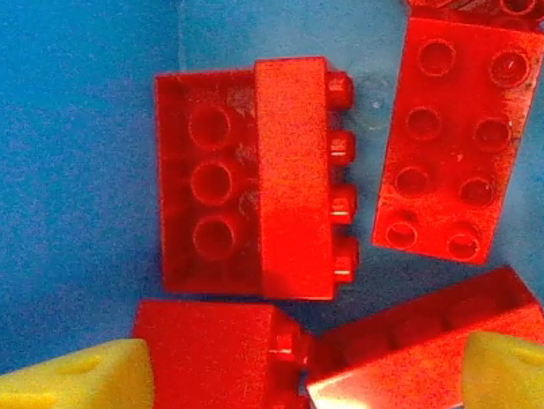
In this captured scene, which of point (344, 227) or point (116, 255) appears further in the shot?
point (344, 227)

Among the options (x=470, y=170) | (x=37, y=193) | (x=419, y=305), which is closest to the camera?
(x=37, y=193)

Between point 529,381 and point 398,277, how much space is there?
3.70 inches

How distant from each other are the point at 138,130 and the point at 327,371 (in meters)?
0.083

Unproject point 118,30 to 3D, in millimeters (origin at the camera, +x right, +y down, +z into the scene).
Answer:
(-40, -46, 138)

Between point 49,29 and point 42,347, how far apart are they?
2.61 inches

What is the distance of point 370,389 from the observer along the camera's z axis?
138mm

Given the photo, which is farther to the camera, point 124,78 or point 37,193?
point 124,78

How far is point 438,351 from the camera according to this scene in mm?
134

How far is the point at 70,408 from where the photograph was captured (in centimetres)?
7.0

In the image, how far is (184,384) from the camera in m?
0.123

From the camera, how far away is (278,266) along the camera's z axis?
14.2 centimetres

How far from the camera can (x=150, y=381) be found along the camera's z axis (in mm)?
99

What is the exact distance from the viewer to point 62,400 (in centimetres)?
7.2

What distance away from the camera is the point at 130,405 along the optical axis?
0.088 meters

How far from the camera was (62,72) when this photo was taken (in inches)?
4.57

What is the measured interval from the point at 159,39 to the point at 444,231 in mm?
102

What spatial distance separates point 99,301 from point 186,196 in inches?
1.65

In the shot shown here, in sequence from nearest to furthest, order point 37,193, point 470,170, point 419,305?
point 37,193 → point 470,170 → point 419,305

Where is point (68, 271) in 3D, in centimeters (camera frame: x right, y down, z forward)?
(-4.5, 1.5, 11.9)

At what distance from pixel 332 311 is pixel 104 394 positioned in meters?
0.103

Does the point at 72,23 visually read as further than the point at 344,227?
No

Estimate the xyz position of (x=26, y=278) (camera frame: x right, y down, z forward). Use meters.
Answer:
(-0.048, 0.014, 0.106)
